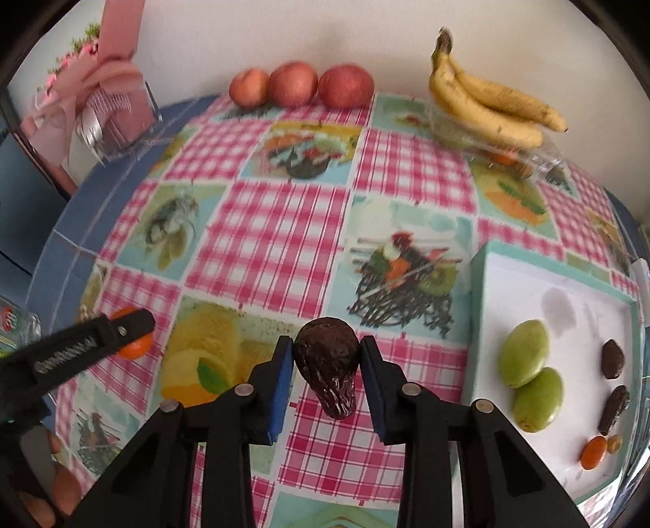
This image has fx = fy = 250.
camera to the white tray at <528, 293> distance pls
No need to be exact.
It's about 16 centimetres away.

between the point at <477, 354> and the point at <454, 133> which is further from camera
The point at <454, 133> lies farther out.

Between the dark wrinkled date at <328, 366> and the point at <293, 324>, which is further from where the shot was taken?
Probably the point at <293, 324>.

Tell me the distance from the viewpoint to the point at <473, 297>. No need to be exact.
16 centimetres from the camera.

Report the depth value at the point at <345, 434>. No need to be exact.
Around 14 centimetres.

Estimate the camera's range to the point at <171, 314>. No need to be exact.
It's about 18 centimetres away.

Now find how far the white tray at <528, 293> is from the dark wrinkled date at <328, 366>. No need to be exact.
approx 19 centimetres

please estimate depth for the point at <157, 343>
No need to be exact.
The point at <157, 343> sits about 17 centimetres away.

